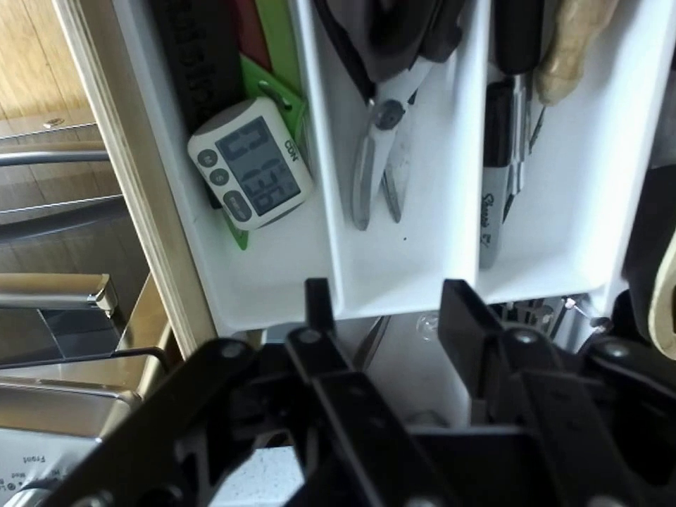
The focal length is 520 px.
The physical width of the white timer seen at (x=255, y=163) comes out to six centimetres.
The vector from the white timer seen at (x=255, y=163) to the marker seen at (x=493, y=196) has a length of sixteen centimetres.
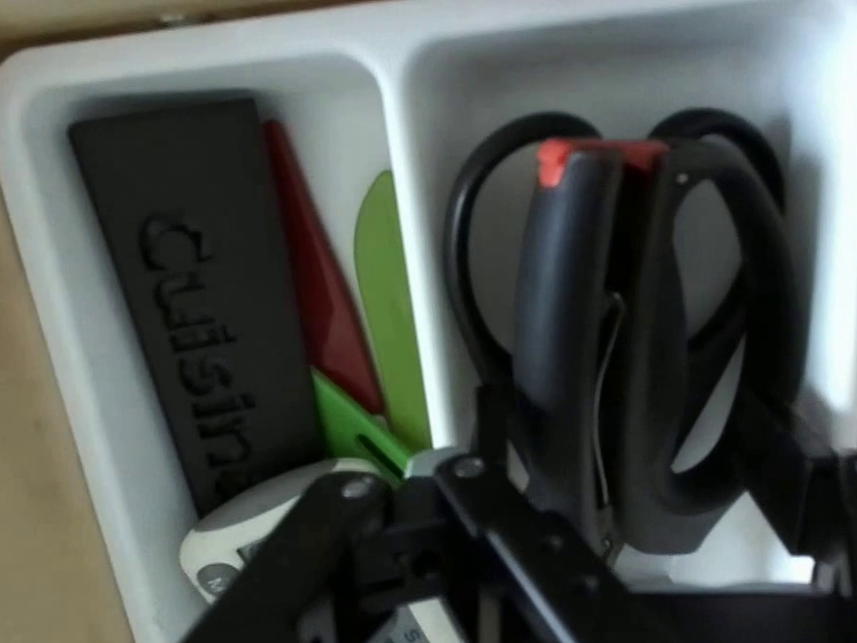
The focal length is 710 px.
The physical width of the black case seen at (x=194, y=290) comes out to four centimetres.
